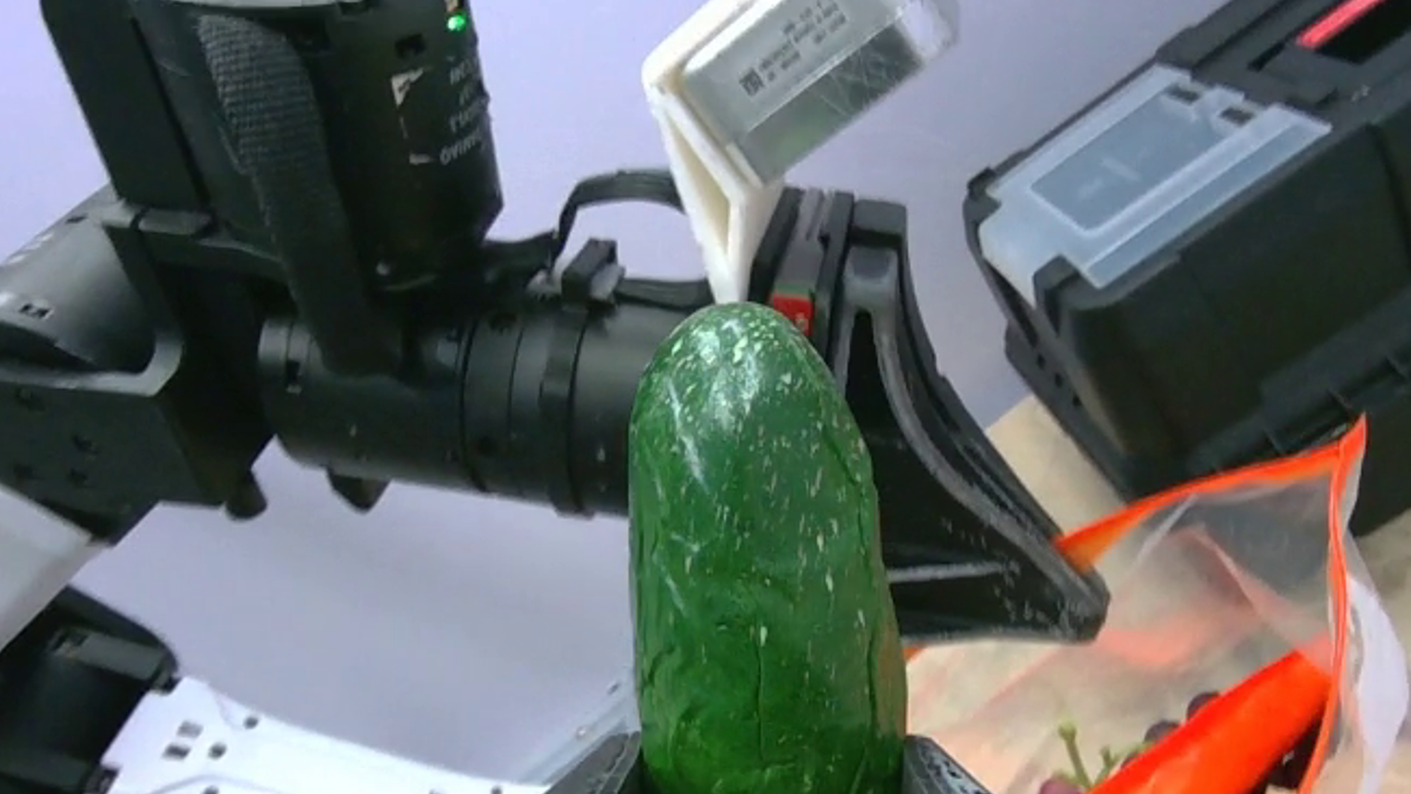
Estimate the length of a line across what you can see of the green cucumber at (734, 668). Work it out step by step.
Physical size ≈ 3.6 cm
Edge pixels: (635, 673), (903, 661)
Size in pixels = √((903 − 635)² + (673 − 661)²) = 268 px
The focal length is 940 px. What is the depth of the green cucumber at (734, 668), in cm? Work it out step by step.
Depth = focal length × physical size / size in pixels = 940 × 3.6 / 268 = 12.6 cm
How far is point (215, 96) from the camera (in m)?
0.167
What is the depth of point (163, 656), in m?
0.403
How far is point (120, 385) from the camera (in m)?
0.202
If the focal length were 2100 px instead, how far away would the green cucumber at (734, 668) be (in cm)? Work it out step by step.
Depth = focal length × physical size / size in pixels = 2100 × 3.6 / 268 = 28.2 cm
